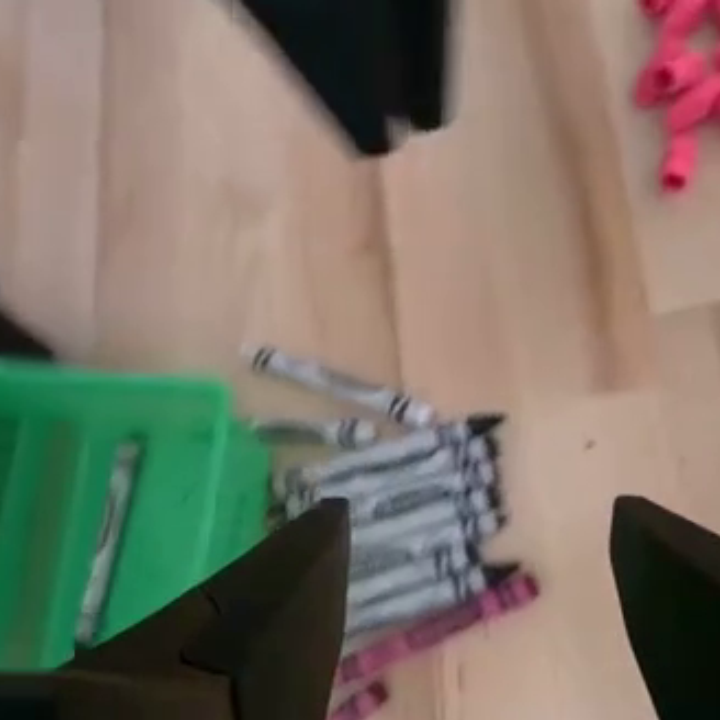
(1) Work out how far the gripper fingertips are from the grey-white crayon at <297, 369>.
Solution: 7.2 inches, roughly.
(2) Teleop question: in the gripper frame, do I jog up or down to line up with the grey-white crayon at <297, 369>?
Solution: For pointing at the grey-white crayon at <297, 369>, the required vertical shift in the end effector's frame is down.
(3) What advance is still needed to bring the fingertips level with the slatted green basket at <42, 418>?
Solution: Roughly 6.6 inches ahead of the tips.
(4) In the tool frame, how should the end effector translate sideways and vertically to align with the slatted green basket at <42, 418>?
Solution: Move the gripper 6.4 inches to the left and 2.0 inches down.
